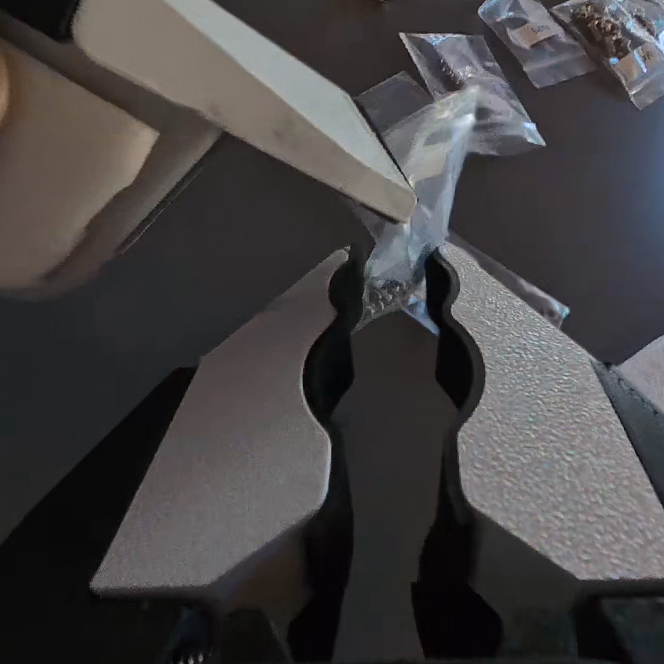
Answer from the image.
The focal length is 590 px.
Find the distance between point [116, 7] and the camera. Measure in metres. 0.079 m.
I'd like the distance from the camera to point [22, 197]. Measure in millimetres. 96 mm.
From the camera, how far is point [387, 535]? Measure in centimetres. 15.3 cm.
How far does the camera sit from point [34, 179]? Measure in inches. 3.7 in.
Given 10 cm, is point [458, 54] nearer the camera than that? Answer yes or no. No.
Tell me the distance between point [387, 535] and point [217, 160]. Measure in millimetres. 121 mm.
